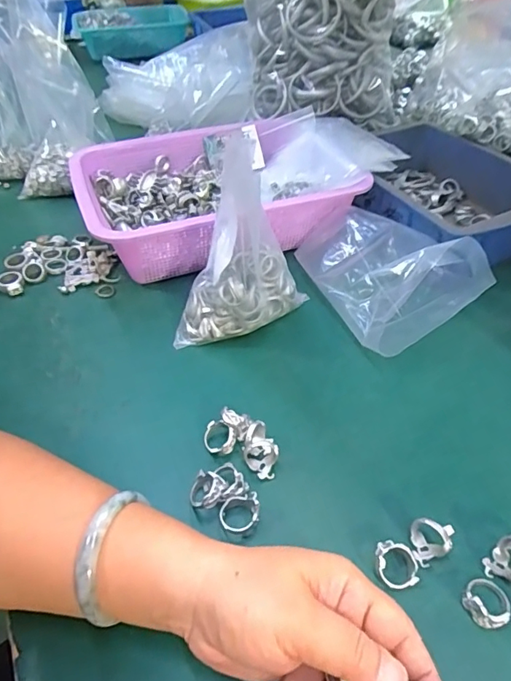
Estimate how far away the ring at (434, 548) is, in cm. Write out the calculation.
Edge pixels: (426, 517), (426, 567)
Physical span ≈ 3.1 cm
Apparent span = 567 − 517 = 50 px
Focal length ≈ 480 px
Distance from the camera = focal length × physical span ÷ apparent span = 480 × 3.1 ÷ 50 = 29.8 cm
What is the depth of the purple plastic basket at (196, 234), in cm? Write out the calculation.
Edge pixels: (86, 230), (369, 174)
Physical span ≈ 33.9 cm
Apparent span = √((369 − 86)² + (230 − 174)²) = 288 px
Distance from the camera = focal length × physical span ÷ apparent span = 480 × 33.9 ÷ 288 = 56.5 cm
